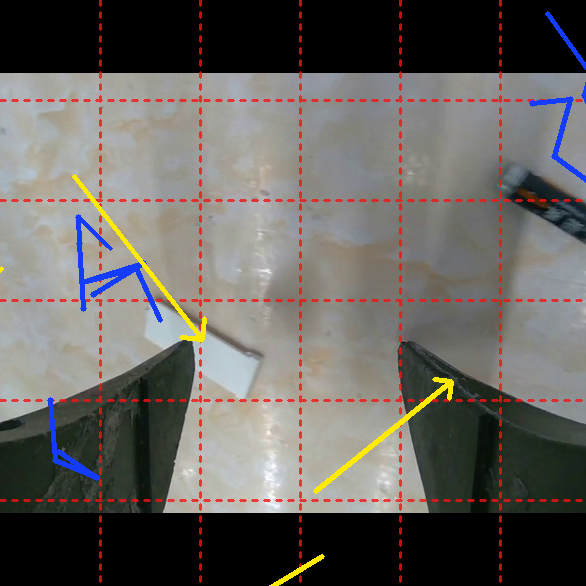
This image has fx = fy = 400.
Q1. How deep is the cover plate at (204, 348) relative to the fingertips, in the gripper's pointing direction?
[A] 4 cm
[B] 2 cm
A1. [B] 2 cm

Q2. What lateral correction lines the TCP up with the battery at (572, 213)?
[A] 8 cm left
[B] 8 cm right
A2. [B] 8 cm right

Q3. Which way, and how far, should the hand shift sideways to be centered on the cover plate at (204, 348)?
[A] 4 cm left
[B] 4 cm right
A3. [A] 4 cm left

